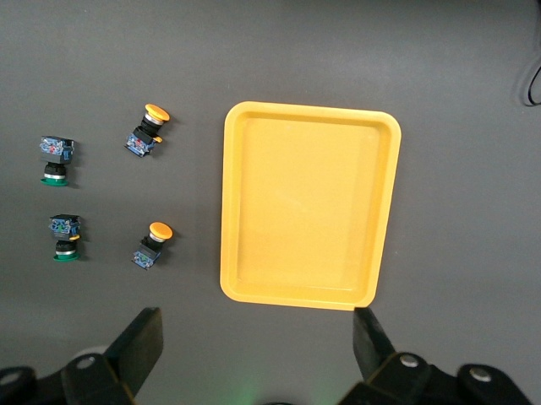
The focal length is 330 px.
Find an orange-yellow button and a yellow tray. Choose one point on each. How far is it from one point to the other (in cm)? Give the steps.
Orange-yellow button: pixel (161, 229), depth ≈ 55.2 cm
Yellow tray: pixel (308, 170), depth ≈ 53.2 cm
Gap across the image ≈ 26.6 cm
Depth gap = 55.2 − 53.2 = 2.0 cm
Straight-line distance = √(gap across the image² + depth gap²) = √(26.6² + 2.0²) = 26.7 cm
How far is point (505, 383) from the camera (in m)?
0.09
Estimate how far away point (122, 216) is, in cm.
57.2
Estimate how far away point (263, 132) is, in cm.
51.9
